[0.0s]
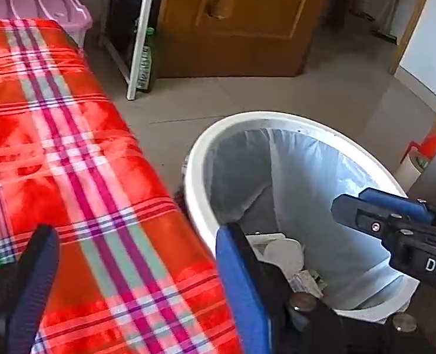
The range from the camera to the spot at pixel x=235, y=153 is 38.2 centimetres.
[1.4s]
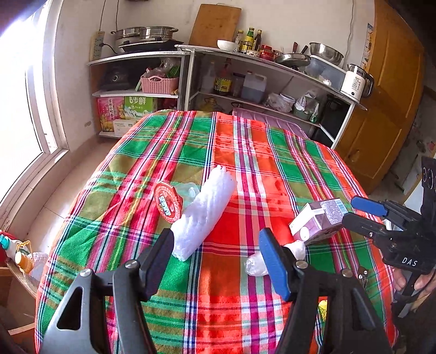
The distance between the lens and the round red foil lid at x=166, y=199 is 16.6 centimetres.
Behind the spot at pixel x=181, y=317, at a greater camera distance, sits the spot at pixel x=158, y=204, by 6.8 centimetres.
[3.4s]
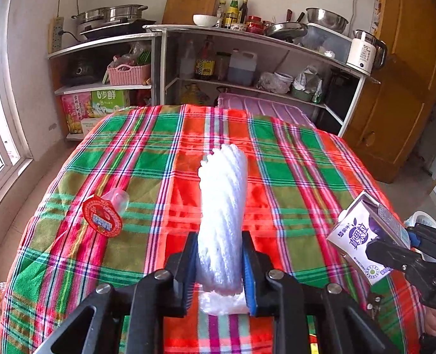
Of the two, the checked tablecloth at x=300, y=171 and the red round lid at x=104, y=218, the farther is the checked tablecloth.
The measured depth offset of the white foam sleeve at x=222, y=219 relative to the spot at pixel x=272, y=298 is 4.0 centimetres.
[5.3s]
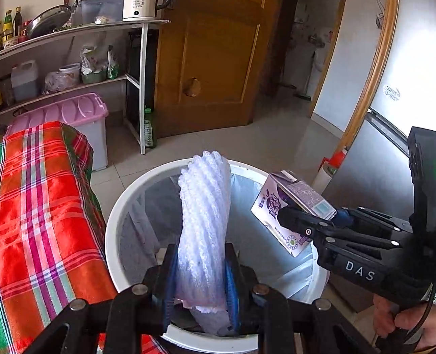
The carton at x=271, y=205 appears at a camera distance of 19.2 centimetres.
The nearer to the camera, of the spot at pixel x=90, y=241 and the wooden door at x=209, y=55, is the spot at pixel x=90, y=241.
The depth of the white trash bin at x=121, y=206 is 20.1 centimetres.
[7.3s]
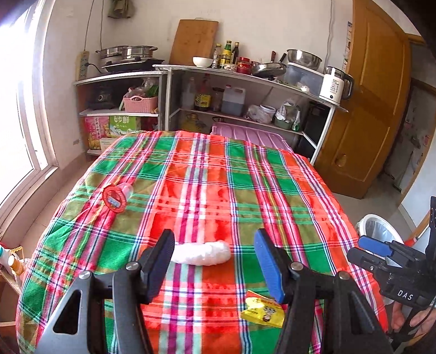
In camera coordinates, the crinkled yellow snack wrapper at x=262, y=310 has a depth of 12.6 centimetres.
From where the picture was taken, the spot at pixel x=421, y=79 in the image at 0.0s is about 222.1 centimetres away.
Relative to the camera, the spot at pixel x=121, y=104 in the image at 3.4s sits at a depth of 93.6 centimetres.
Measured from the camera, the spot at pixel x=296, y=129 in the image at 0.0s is 40.2 centimetres away.
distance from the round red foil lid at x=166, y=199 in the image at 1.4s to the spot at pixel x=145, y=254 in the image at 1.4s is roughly 8.9 centimetres
